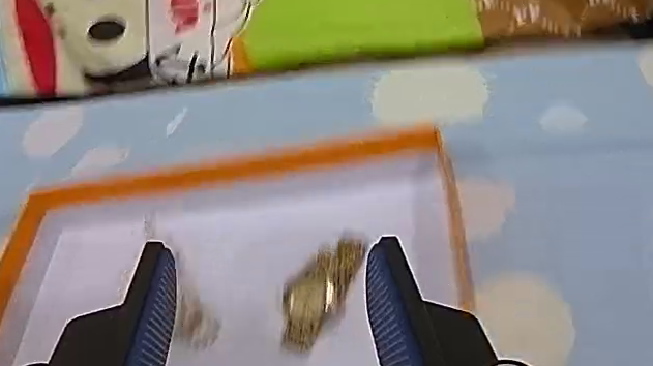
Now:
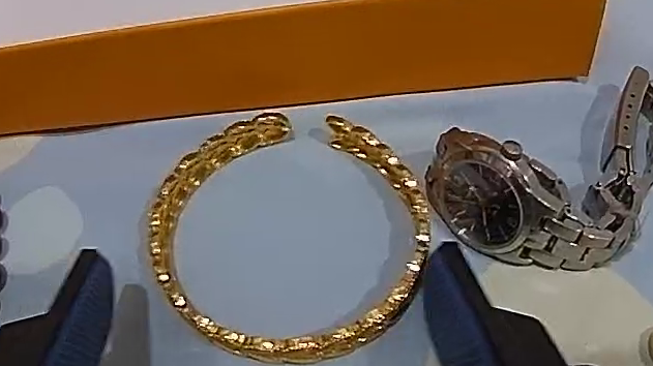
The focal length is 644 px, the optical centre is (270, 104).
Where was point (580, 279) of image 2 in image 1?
out of view
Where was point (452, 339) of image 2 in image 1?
on the gripper
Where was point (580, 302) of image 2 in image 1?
out of view
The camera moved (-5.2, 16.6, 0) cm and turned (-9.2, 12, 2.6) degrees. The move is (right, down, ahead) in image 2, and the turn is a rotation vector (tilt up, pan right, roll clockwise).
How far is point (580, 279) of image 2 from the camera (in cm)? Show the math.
In image 1: out of view, so can't triangulate
Estimated depth ≈ 11.5 cm
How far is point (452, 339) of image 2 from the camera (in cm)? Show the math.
In image 1: it moves with the camera, so can't triangulate
Estimated depth ≈ 9.9 cm
